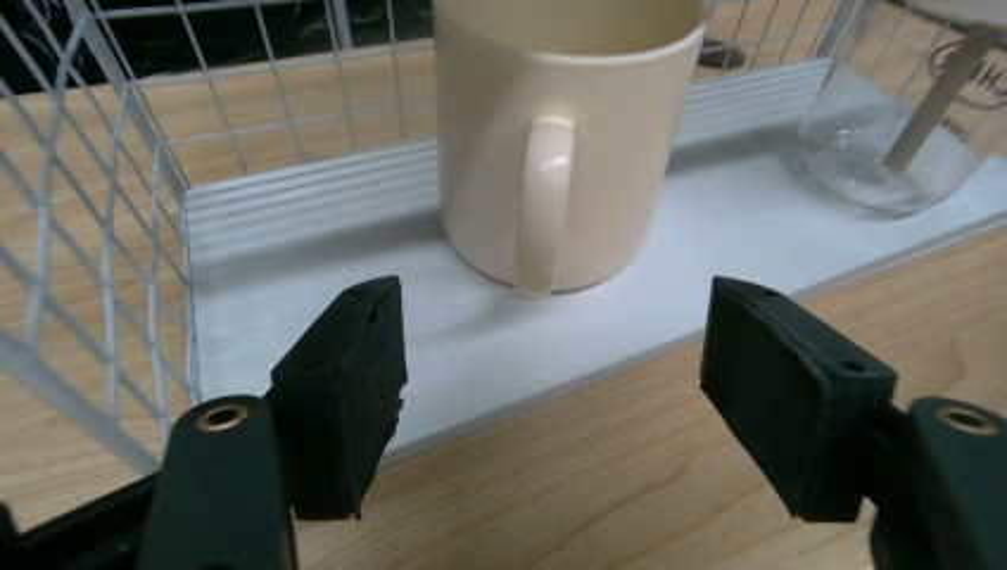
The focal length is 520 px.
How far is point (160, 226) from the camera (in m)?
0.223
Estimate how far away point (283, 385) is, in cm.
6.8
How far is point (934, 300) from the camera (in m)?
0.224
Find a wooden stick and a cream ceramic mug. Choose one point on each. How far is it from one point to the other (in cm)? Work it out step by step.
Wooden stick: pixel (939, 98), depth ~ 19.1 cm
Cream ceramic mug: pixel (552, 131), depth ~ 13.9 cm
Offset across the image ~ 15.2 cm
Depth offset = 19.1 - 13.9 = 5.2 cm
Distance = sqrt(offset across the image**2 + depth offset**2) = sqrt(15.2**2 + 5.2**2) = 16.1 cm
